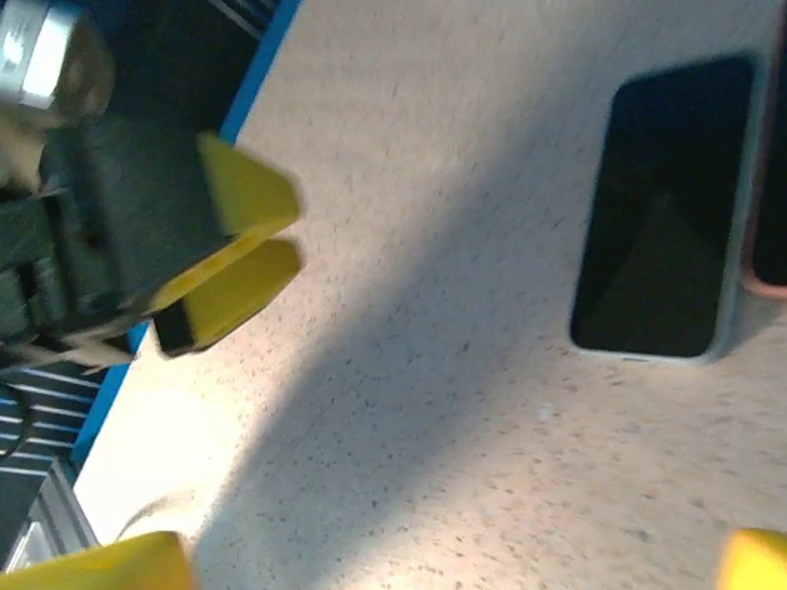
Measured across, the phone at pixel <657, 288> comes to 2.8 inches.
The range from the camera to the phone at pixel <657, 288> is 10.1 inches.
